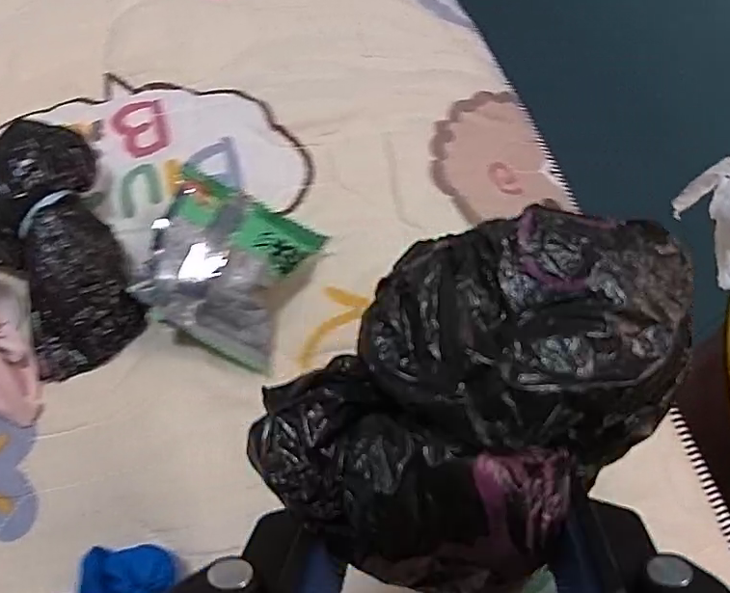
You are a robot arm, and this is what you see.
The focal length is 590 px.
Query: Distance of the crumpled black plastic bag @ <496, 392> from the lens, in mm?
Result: 84 mm.
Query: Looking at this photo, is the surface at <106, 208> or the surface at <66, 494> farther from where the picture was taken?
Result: The surface at <106, 208>.
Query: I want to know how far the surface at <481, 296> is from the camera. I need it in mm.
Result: 90 mm.
